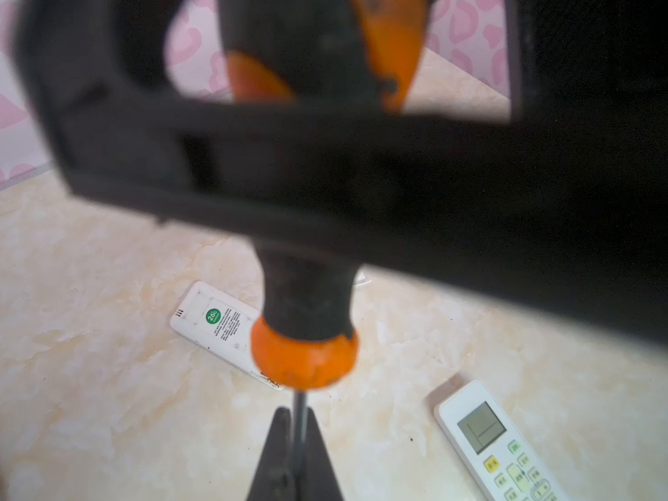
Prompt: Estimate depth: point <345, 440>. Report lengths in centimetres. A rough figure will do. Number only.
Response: 27

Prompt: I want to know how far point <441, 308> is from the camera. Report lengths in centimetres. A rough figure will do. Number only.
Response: 35

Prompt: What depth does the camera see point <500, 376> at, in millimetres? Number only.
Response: 324

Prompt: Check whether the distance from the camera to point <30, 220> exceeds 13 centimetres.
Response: Yes

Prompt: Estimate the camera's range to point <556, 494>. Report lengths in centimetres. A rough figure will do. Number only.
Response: 27

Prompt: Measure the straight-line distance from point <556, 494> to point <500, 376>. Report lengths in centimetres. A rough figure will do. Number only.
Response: 9

